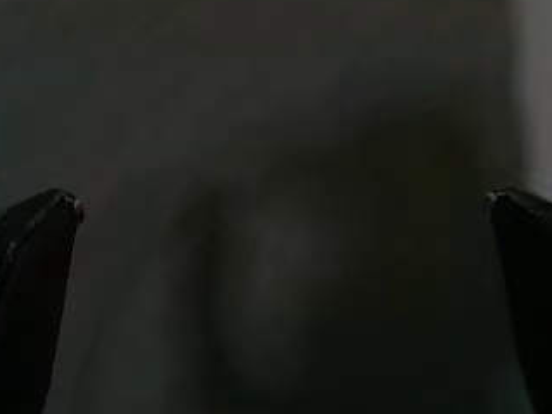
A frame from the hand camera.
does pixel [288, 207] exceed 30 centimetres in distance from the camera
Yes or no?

No

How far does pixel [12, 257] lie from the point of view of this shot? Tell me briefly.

Close to 8.4 centimetres.

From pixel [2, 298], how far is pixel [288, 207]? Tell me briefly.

Roughly 15.3 centimetres in a straight line.

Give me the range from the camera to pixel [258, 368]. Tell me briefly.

About 21.0 centimetres from the camera.

